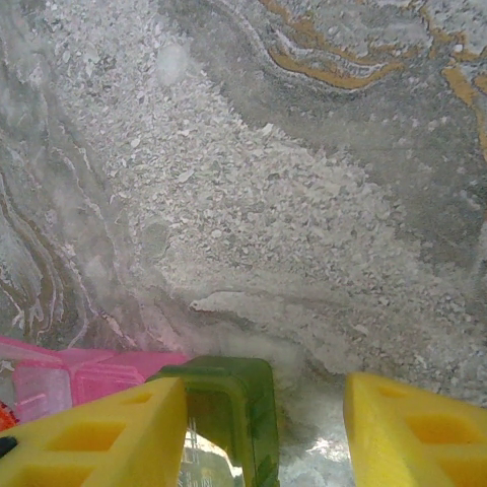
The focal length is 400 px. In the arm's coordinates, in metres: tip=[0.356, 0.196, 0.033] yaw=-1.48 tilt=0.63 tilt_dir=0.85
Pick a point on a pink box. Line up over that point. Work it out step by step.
Pink box: at (53, 380)
Spot straight below the gripper: (293, 372)
Offset right in the picture ≈ -0.067 m
Offset up in the picture ≈ -0.004 m
Picture right, in the arm's axes = (cos(yaw), sin(yaw)) = (cos(-1.48), sin(-1.48)) = (0.091, -0.996)
Picture up, in the arm's axes = (-sin(yaw), cos(yaw)) = (0.996, 0.091)
Move = offset right × picture right + offset up × picture up = -0.067 × (0.091, -0.996) + (-0.004) × (0.996, 0.091) = (-0.010, 0.066) m
Goal = tip + move = (0.356, 0.196) + (-0.010, 0.066) = (0.346, 0.262) m
Length of the move = √((-0.010)² + 0.066²) = 0.067 m
Lined up before moving (within 0.02 m)? 0.067 ≥ 0.02, so no
